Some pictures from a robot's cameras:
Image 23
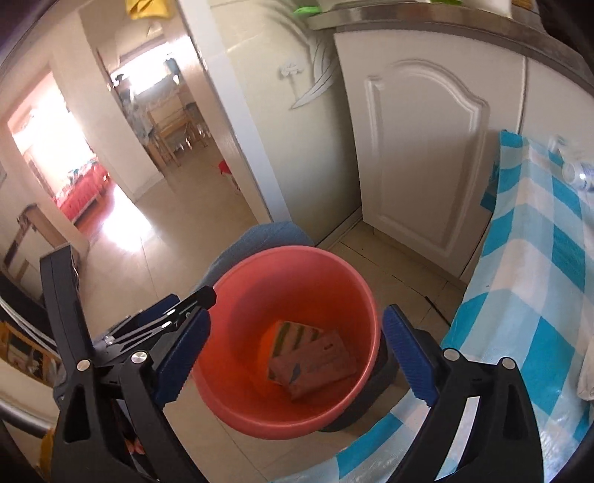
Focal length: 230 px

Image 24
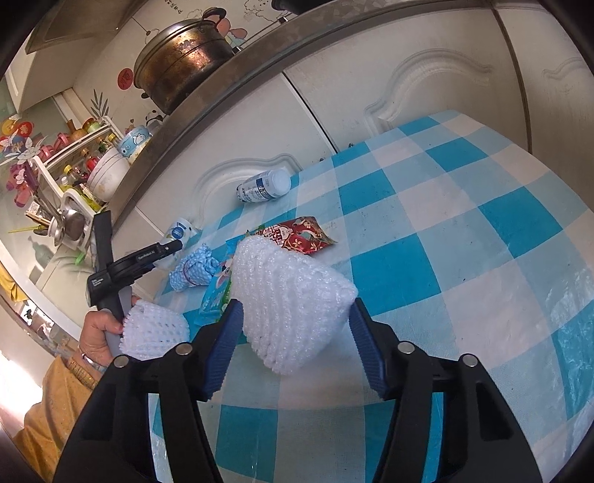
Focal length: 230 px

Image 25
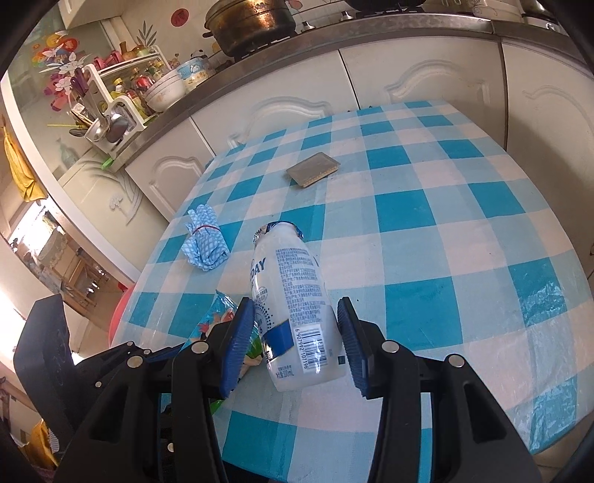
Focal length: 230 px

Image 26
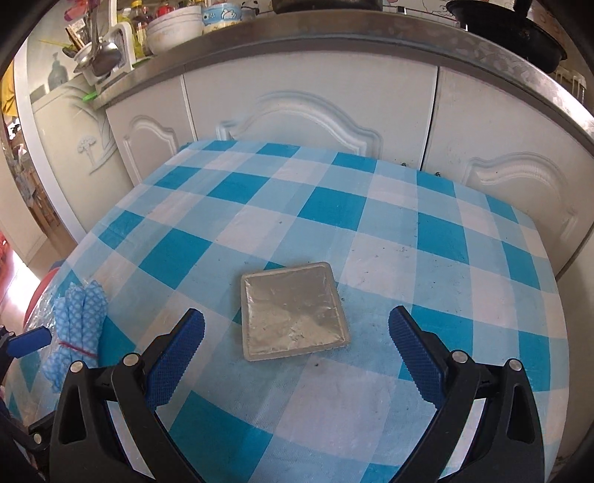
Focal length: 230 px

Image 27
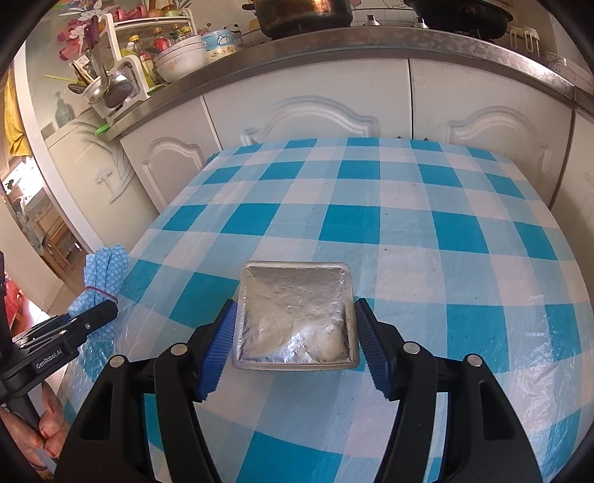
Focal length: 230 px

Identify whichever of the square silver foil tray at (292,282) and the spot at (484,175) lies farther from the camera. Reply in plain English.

Comparing the spot at (484,175) and the square silver foil tray at (292,282), the more distant object is the spot at (484,175).

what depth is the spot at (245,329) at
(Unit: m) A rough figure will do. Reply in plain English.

The image puts the spot at (245,329) at a depth of 0.1 m.

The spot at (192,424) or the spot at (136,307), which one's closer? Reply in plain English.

The nearer to the camera, of the spot at (136,307) and the spot at (192,424), is the spot at (192,424).

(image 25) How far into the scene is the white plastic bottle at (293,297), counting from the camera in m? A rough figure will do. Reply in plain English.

The range from the camera to the white plastic bottle at (293,297) is 0.1 m.

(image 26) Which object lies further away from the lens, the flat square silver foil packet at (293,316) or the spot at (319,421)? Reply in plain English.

Between the flat square silver foil packet at (293,316) and the spot at (319,421), the greater distance from the camera belongs to the flat square silver foil packet at (293,316).

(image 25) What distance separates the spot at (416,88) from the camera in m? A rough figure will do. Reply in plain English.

The spot at (416,88) has a depth from the camera of 0.4 m.

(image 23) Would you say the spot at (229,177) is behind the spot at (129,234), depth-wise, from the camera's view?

No.

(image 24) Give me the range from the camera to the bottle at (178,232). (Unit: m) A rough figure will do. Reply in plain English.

The bottle at (178,232) lies at roughly 0.4 m from the camera.

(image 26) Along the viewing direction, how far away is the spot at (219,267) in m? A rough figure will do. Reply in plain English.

From where the picture was taken, the spot at (219,267) is about 0.2 m away.

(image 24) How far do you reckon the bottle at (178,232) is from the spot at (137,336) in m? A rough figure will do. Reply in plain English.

The distance of the bottle at (178,232) from the spot at (137,336) is about 0.3 m.

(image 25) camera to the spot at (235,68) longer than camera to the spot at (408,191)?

Yes.

